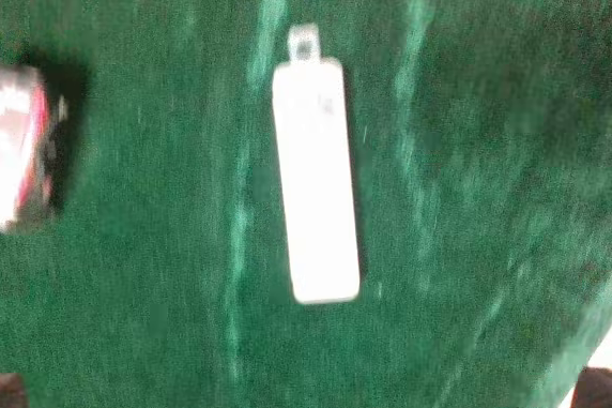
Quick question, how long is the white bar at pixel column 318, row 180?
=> 15.0 cm.
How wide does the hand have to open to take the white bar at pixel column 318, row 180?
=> 3.9 cm.
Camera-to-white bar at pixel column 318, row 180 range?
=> 35.2 cm.
